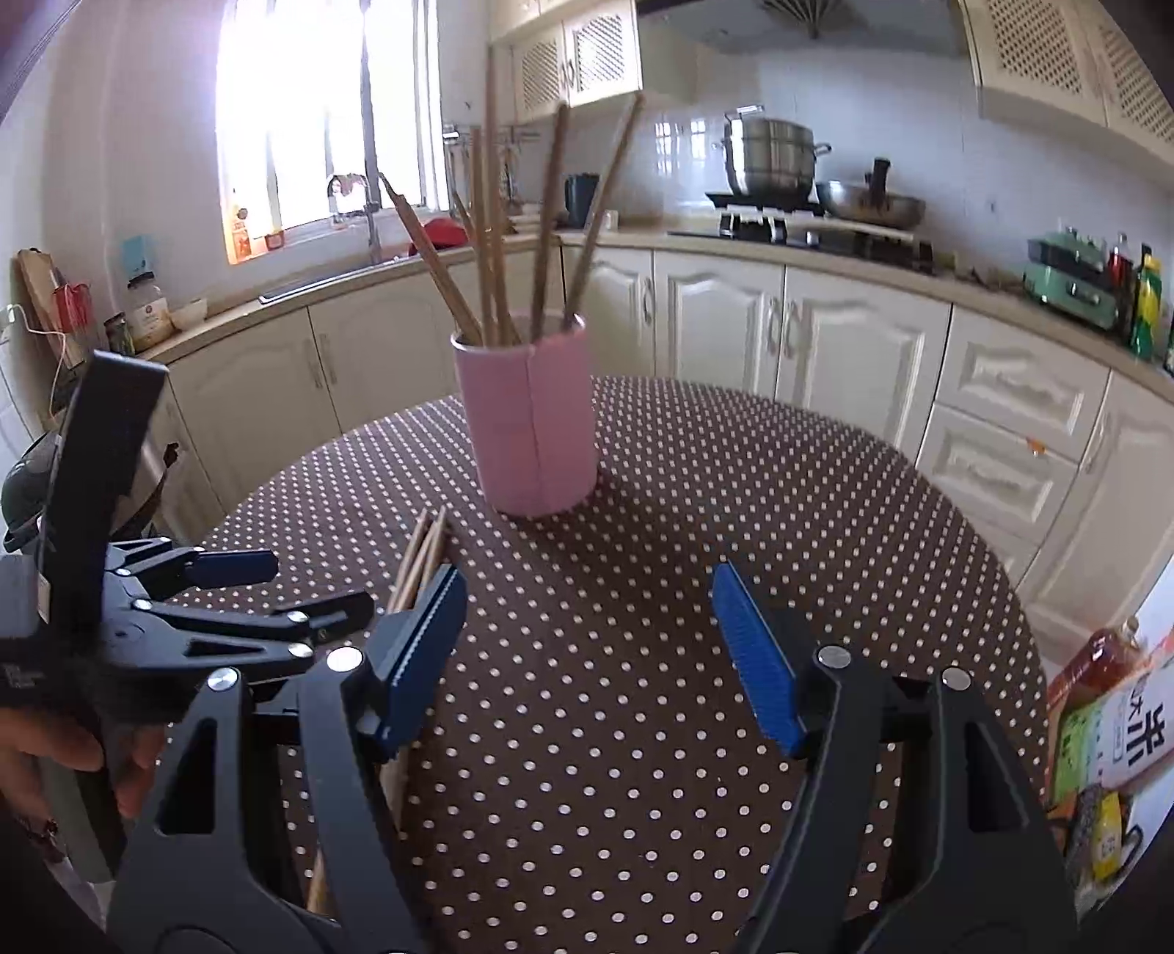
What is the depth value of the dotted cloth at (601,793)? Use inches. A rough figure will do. Roughly 5 inches.
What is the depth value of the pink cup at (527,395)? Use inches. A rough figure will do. Roughly 9 inches.
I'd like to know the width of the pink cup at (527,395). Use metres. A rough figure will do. I'd estimate 0.07 metres.
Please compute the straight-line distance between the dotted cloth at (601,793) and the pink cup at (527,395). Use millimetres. About 190 millimetres.
